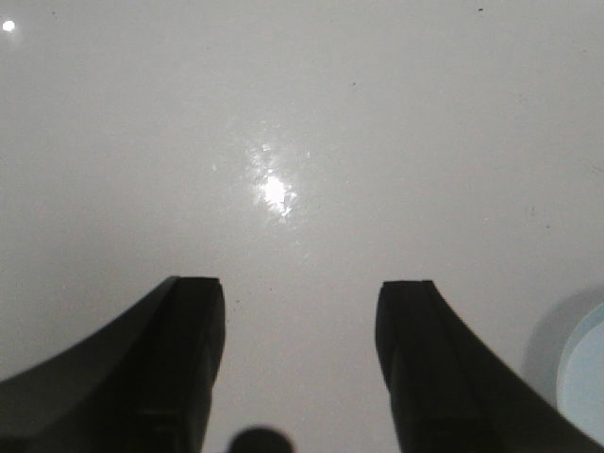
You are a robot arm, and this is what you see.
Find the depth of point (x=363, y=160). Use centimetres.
Approx. 45 centimetres
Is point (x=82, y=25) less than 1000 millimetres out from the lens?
Yes
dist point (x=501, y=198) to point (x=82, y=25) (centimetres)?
Approx. 52 centimetres
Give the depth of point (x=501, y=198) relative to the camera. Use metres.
Approx. 0.42 metres
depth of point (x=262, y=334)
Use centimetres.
Approx. 39 centimetres
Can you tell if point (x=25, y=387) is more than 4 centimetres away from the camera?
Yes
